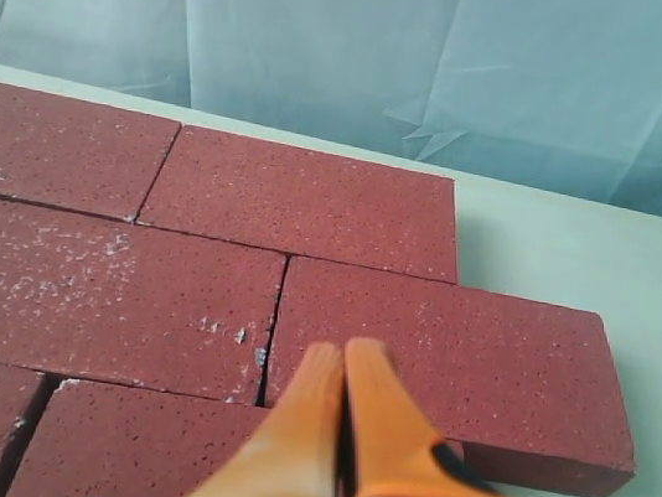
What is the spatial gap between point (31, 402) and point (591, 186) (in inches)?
21.14

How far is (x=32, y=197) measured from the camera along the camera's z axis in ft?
1.446

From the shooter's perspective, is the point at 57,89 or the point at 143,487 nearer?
the point at 143,487

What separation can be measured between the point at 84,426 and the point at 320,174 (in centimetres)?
25.8

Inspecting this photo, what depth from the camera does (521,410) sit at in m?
0.392

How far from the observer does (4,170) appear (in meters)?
0.454

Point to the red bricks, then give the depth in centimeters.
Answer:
[327, 206], 48.2 centimeters

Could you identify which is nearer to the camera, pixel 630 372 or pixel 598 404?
pixel 598 404

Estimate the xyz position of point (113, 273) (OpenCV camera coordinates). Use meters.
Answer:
(-0.143, 0.016, 0.411)

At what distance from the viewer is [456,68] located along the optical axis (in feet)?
1.837

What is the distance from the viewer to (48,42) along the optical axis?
0.627 m

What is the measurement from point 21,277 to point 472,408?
298mm

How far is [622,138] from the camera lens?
1.902 ft

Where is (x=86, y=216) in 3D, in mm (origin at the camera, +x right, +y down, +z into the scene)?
(-172, -23, 439)

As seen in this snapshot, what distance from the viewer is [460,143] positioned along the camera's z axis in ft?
2.028

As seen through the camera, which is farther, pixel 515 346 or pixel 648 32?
pixel 648 32

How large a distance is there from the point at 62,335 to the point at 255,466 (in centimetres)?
33.9

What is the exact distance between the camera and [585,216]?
603 mm
